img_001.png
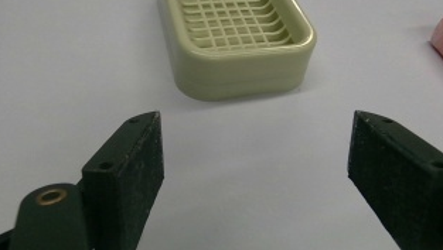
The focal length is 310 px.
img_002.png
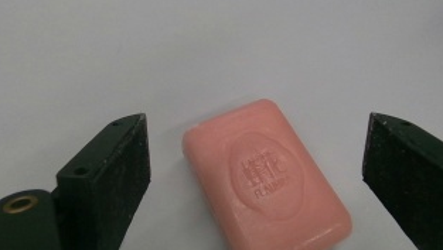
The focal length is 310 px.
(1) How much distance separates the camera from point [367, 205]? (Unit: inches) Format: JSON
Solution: {"result_in": 6.4}
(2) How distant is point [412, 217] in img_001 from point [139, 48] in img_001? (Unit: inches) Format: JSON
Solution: {"result_in": 7.1}
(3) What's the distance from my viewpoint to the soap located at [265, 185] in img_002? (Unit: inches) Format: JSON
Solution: {"result_in": 5.3}
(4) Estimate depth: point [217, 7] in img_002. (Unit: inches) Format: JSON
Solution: {"result_in": 9.0}
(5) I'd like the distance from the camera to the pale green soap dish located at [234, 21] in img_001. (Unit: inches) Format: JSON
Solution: {"result_in": 8.3}
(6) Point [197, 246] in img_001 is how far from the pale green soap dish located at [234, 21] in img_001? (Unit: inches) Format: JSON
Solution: {"result_in": 5.8}
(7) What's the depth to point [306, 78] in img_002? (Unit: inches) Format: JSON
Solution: {"result_in": 8.0}
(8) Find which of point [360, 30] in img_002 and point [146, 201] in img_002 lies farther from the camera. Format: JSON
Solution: {"result": "point [360, 30] in img_002"}
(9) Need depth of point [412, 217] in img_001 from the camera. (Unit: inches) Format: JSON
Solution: {"result_in": 2.9}
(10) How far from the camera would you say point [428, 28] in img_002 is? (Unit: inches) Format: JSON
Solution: {"result_in": 9.3}
